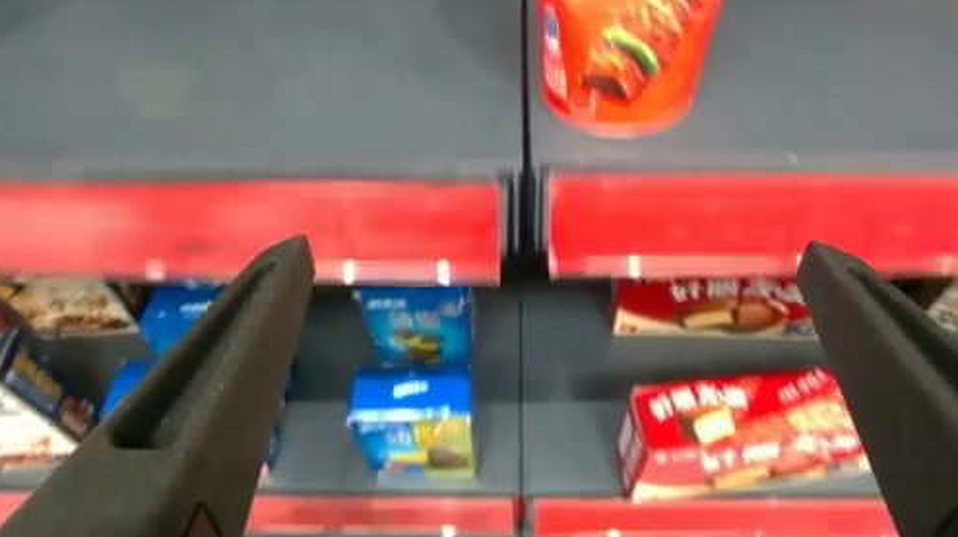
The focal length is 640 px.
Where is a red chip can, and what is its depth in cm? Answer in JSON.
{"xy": [631, 18], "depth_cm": 23.1}
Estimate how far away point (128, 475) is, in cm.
7.2
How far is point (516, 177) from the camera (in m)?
0.261
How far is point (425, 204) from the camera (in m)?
0.260
